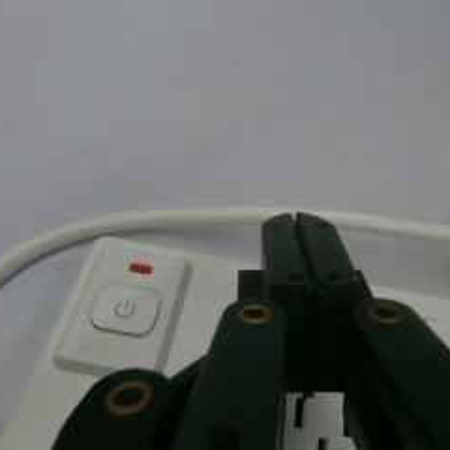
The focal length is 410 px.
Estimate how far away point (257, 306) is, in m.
0.070
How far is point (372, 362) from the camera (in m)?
0.061
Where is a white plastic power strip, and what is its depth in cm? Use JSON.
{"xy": [152, 293], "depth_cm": 11.9}
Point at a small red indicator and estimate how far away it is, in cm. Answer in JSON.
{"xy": [139, 267], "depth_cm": 12.3}
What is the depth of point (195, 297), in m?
0.121
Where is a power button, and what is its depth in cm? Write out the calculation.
Location: (126, 310)
Opposite edges: (94, 303), (156, 316)
Apparent span = sqrt((156 - 94)^2 + (316 - 303)^2) = 63 px
Actual span ≈ 1.8 cm
Distance from the camera = focal length * actual span / apparent span = 410 * 1.8 / 63 = 11.7 cm
